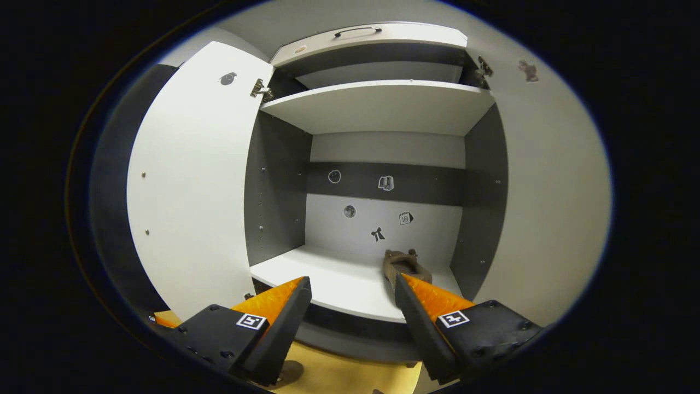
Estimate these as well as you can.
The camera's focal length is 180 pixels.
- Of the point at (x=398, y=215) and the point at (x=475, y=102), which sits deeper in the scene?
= point at (x=398, y=215)
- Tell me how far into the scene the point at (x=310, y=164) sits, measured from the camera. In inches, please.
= 22.6
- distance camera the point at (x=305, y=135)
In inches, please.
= 21.1
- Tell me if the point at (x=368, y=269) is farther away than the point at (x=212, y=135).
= Yes.
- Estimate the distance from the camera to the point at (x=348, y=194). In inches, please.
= 21.1
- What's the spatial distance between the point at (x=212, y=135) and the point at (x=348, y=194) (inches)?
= 16.4
